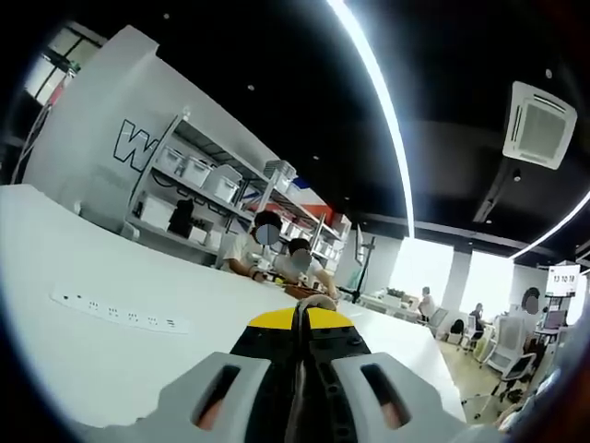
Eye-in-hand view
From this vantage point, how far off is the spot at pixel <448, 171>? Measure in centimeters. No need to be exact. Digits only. 238
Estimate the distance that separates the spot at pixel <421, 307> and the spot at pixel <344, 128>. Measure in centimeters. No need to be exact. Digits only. 361
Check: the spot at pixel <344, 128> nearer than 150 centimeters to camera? no
